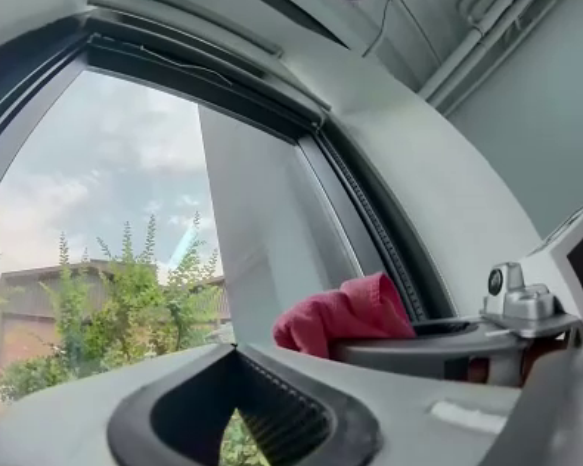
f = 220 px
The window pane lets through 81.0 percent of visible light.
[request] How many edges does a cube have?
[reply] Twelve edges
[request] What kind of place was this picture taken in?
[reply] Indoors, beside a window
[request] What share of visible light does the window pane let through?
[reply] The window pane lets through 81.0 percent of visible light.
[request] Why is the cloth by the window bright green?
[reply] The cloth is actually a pinkish red, not green.
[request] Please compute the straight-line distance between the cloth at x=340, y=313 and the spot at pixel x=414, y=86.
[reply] It's about 2.453 m.
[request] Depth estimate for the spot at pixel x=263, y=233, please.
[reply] That's 0.917 m.
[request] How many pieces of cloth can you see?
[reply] Just one
